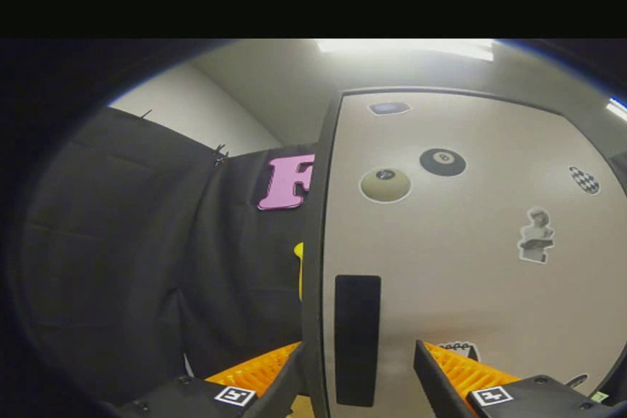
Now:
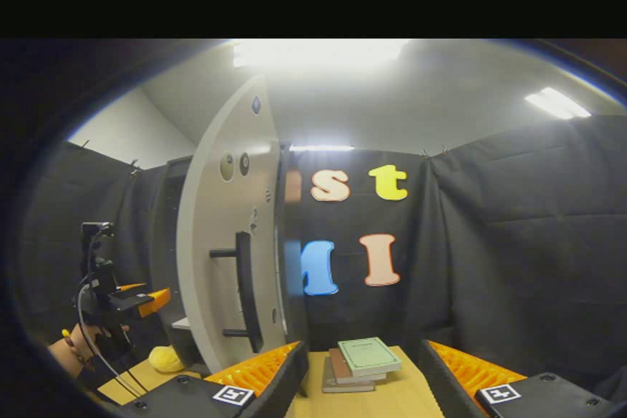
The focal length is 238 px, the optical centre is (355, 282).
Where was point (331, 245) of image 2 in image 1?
hidden
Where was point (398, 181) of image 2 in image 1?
hidden
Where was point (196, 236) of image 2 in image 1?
moved
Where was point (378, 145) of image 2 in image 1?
hidden
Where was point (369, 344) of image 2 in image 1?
hidden
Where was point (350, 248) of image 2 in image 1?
hidden
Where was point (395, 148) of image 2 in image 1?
hidden
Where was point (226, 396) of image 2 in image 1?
on the gripper
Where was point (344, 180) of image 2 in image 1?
hidden
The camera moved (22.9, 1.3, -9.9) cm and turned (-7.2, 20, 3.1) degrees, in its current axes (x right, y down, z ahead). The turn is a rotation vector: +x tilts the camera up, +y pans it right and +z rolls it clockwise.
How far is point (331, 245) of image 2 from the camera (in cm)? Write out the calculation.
Match in image 1: hidden, so can't triangulate
Estimated depth ≈ 100.3 cm
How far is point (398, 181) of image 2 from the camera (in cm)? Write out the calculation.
Match in image 1: hidden, so can't triangulate
Estimated depth ≈ 104.6 cm
